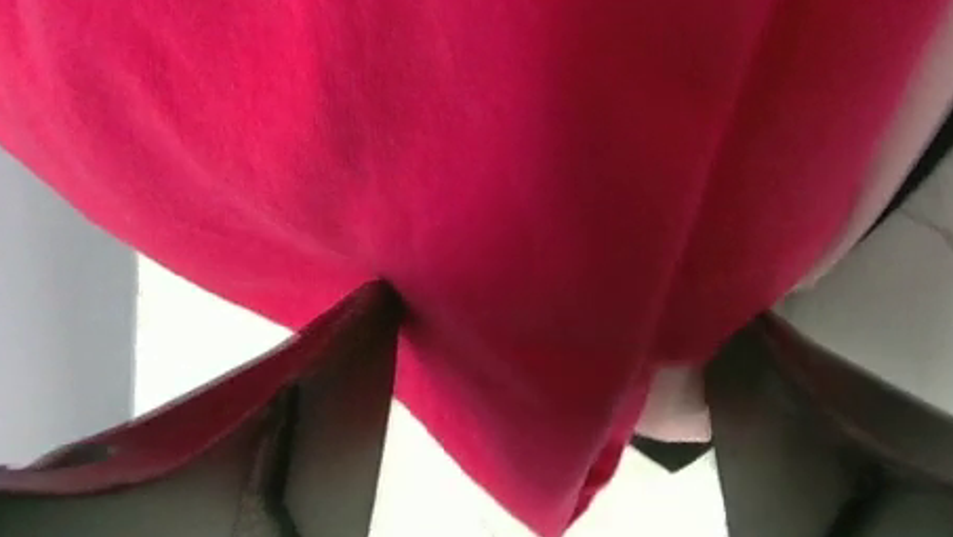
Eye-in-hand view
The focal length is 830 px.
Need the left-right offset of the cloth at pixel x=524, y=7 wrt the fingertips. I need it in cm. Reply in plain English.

For the cloth at pixel x=524, y=7: 0.2 centimeters left.

